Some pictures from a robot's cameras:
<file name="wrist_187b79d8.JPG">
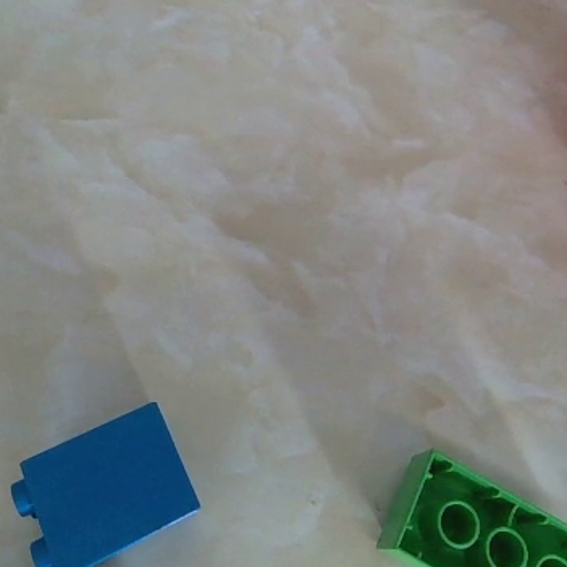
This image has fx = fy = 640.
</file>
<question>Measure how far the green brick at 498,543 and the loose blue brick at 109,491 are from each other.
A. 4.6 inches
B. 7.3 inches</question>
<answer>A. 4.6 inches</answer>
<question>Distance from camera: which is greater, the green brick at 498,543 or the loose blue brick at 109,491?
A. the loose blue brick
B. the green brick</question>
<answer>B. the green brick</answer>
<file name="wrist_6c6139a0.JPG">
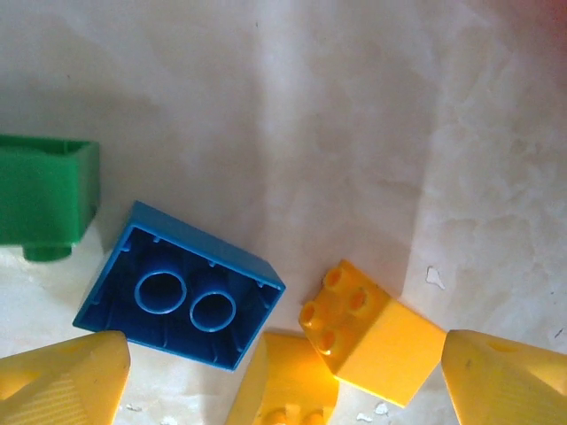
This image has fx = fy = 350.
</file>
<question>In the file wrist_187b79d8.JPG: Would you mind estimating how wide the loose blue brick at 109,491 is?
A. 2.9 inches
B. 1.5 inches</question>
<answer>B. 1.5 inches</answer>
